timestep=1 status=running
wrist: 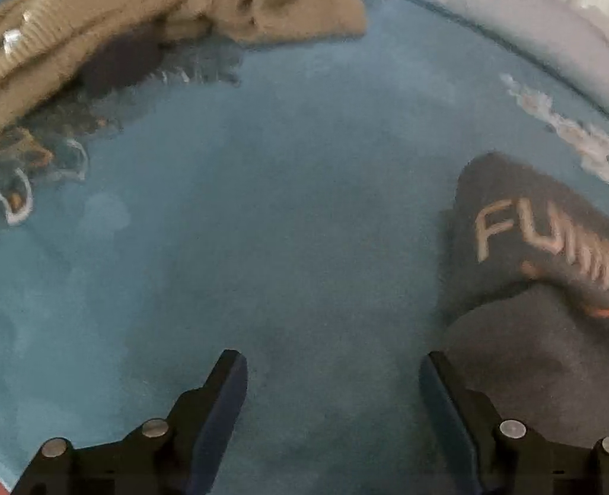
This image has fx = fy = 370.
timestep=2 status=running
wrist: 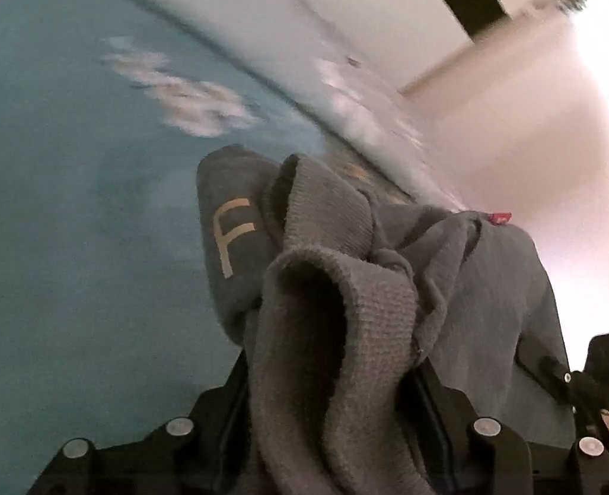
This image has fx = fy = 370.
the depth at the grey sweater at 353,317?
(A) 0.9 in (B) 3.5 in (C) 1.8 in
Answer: (B) 3.5 in
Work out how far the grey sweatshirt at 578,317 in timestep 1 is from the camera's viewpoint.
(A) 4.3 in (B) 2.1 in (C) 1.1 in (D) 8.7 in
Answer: (A) 4.3 in
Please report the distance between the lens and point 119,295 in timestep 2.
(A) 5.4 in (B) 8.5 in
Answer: (B) 8.5 in
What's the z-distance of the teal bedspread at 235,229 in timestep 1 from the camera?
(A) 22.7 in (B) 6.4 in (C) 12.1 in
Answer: (B) 6.4 in
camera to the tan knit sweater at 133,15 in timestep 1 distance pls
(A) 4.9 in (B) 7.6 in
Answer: (B) 7.6 in
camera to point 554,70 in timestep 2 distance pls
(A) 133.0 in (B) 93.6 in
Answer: (B) 93.6 in
